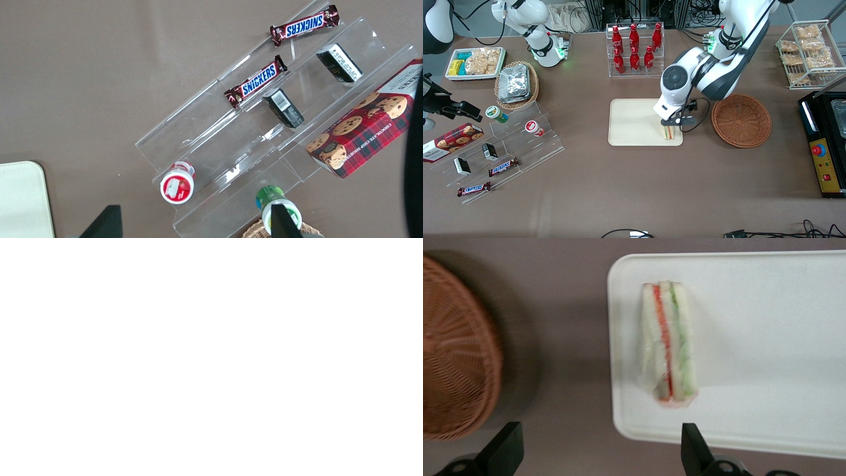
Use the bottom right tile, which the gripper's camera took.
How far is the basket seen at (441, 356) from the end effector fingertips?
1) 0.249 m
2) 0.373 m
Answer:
2) 0.373 m
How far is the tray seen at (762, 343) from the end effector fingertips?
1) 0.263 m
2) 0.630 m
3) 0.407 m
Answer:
1) 0.263 m
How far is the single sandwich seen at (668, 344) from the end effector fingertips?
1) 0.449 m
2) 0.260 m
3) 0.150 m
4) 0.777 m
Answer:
3) 0.150 m
